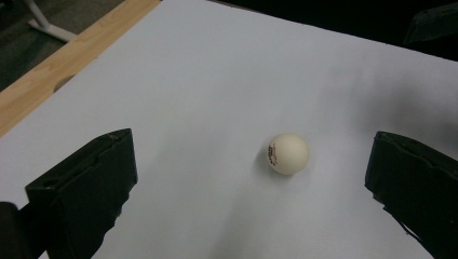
Q1. Does the ping-pong ball located at (288, 148) measure less than 7cm from side to side? Return a boolean.
A1. true

Q2. For this image, determine the depth of the ping-pong ball located at (288, 148). (in cm)
A2. approx. 21.0cm

